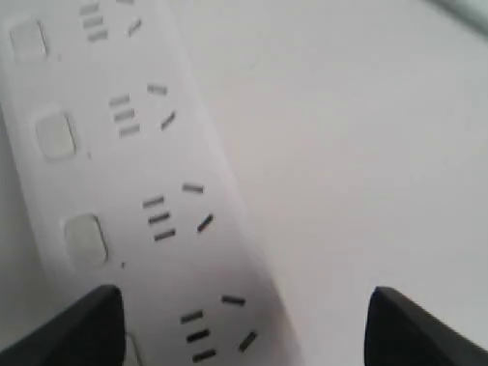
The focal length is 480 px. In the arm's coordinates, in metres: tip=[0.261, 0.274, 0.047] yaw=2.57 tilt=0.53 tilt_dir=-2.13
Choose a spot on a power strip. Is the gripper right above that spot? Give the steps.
Power strip: pixel (135, 208)
Going straight down, the gripper lands at: (242, 337)
Error right in the picture ≈ -0.036 m
Error up in the picture ≈ 0.042 m
Picture right, in the arm's axes = (cos(yaw), sin(yaw)) = (cos(2.57), sin(2.57)) = (-0.841, 0.541)
Picture up, in the arm's axes = (-sin(yaw), cos(yaw)) = (-0.541, -0.841)
Move = error right × picture right + error up × picture up = -0.036 × (-0.841, 0.541) + 0.042 × (-0.541, -0.841) = (0.008, -0.055) m
Target = tip + move = (0.261, 0.274) + (0.008, -0.055) = (0.269, 0.219) m
Distance to move = √(0.008² + (-0.055)²) = 0.056 m
Lined up (within 0.02 m)? 0.056 ≥ 0.02, so no
